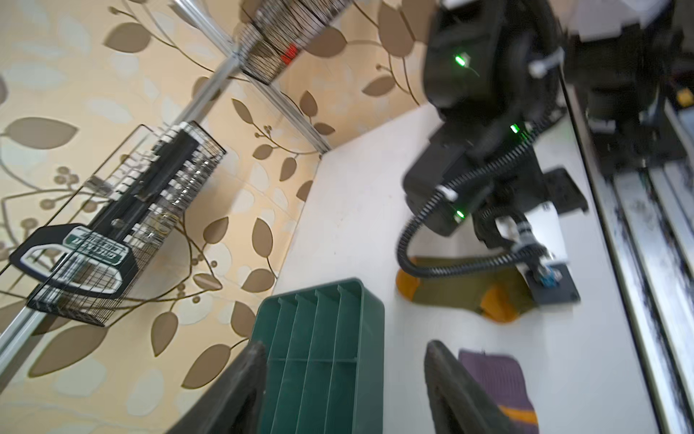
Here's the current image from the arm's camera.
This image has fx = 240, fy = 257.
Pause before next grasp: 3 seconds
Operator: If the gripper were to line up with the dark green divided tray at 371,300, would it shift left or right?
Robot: Right
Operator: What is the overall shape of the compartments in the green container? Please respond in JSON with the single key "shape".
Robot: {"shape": "rectangular"}
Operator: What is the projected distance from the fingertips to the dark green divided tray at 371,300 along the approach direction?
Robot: 24.7 centimeters
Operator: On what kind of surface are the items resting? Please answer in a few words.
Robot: A white tabletop
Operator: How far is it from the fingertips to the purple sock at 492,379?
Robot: 29.2 centimeters
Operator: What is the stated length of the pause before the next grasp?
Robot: The stated pause before the next grasp is 3 seconds.
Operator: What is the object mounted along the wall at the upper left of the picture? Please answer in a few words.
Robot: A wire rack or basket
